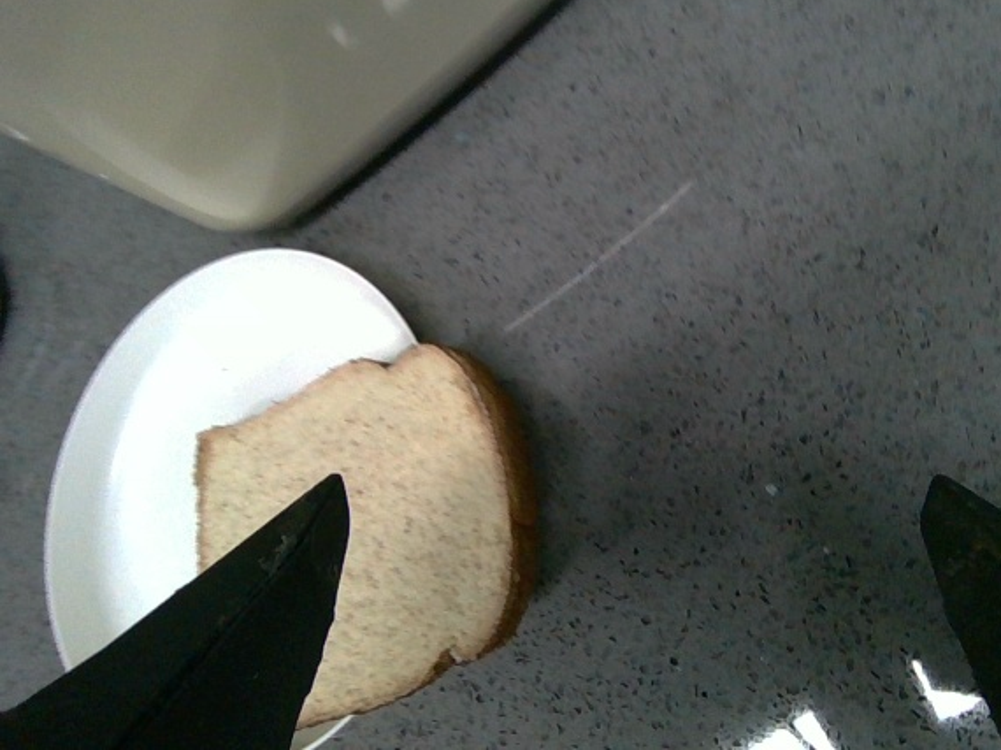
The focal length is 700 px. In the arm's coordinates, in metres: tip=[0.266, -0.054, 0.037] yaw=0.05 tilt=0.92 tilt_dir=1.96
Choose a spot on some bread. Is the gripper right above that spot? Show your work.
Bread: at (418, 432)
Spot straight below the gripper: (748, 536)
Error right in the picture ≈ -0.088 m
Error up in the picture ≈ 0.028 m
Picture right, in the arm's axes = (cos(yaw), sin(yaw)) = (cos(0.05), sin(0.05)) = (0.999, 0.050)
Picture up, in the arm's axes = (-sin(yaw), cos(yaw)) = (-0.050, 0.999)
Move = error right * picture right + error up * picture up = -0.088 * (0.999, 0.050) + 0.028 * (-0.050, 0.999) = (-0.089, 0.024) m
New position = tip + move = (0.266, -0.054) + (-0.089, 0.024) = (0.177, -0.030) m
Distance to move = sqrt((-0.089)^2 + 0.024^2) = 0.092 m
Lined up (within 0.02 m)? 0.092 >= 0.02, so no
